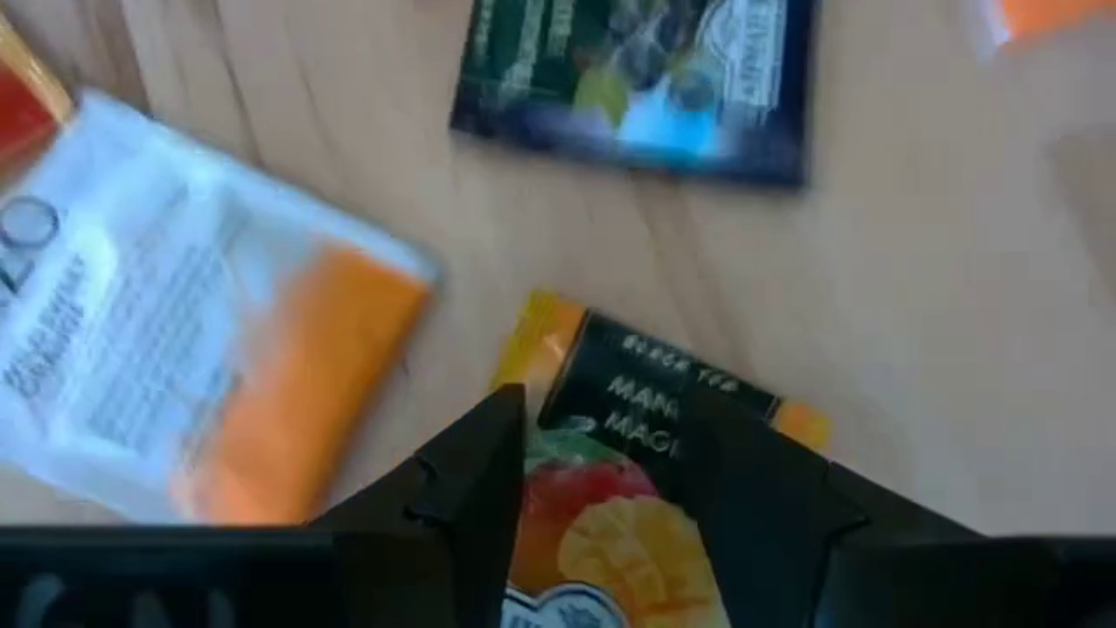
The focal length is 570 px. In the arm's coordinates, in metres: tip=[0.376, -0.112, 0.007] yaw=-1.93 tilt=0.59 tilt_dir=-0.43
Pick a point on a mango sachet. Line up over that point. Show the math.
Mango sachet: at (558, 375)
Where the gripper would land: (613, 416)
Offset right in the picture: about -0.010 m
Offset up in the picture: about 0.008 m
Picture right, in the arm's axes = (cos(yaw), sin(yaw)) = (cos(-1.93), sin(-1.93)) = (-0.352, -0.936)
Picture up, in the arm's axes = (-sin(yaw), cos(yaw)) = (0.936, -0.352)
Move = offset right * picture right + offset up * picture up = -0.010 * (-0.352, -0.936) + 0.008 * (0.936, -0.352) = (0.011, 0.007) m
Target = tip + move = (0.376, -0.112) + (0.011, 0.007) = (0.387, -0.105) m
Length of the move = sqrt(0.011^2 + 0.007^2) = 0.013 m
Lined up to begin with (within 0.02 m)? 0.013 < 0.02, so yes
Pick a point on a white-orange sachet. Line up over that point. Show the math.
White-orange sachet: at (192, 384)
Where the gripper would land: (613, 416)
Offset right in the picture: about -0.079 m
Offset up in the picture: about 0.006 m
Picture right, in the arm's axes = (cos(yaw), sin(yaw)) = (cos(-1.93), sin(-1.93)) = (-0.352, -0.936)
Picture up, in the arm's axes = (-sin(yaw), cos(yaw)) = (0.936, -0.352)
Move = offset right * picture right + offset up * picture up = -0.079 * (-0.352, -0.936) + 0.006 * (0.936, -0.352) = (0.033, 0.072) m
Target = tip + move = (0.376, -0.112) + (0.033, 0.072) = (0.409, -0.040) m
Length of the move = sqrt(0.033^2 + 0.072^2) = 0.079 m
Lined up to begin with (within 0.02 m)? 0.079 >= 0.02, so no
